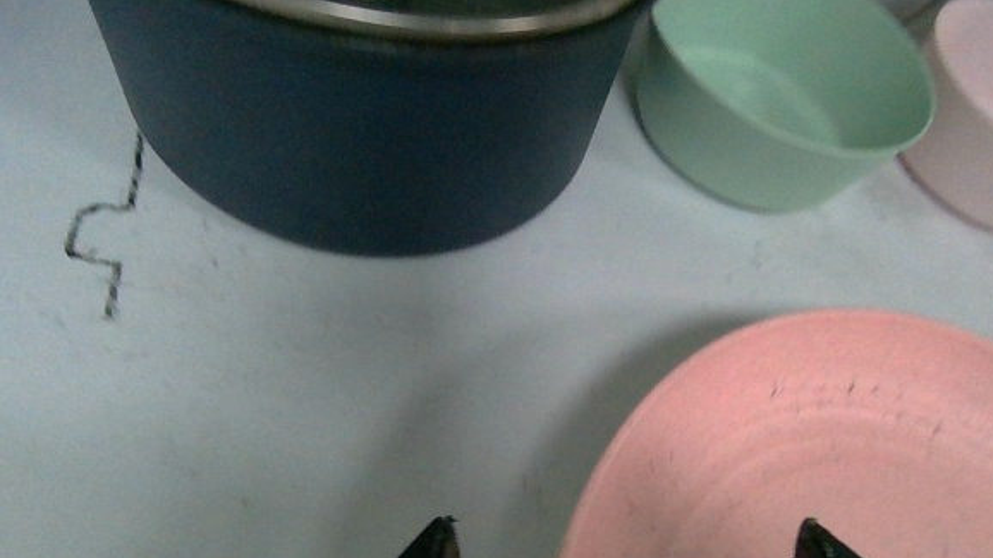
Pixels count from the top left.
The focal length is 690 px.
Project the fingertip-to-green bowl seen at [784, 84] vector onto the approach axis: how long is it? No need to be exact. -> 10 inches
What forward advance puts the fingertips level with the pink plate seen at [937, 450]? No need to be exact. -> 4 inches
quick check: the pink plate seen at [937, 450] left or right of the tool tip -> right
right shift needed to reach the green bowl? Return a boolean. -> true
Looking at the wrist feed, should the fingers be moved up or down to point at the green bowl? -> up
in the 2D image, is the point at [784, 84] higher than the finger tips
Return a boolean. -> true
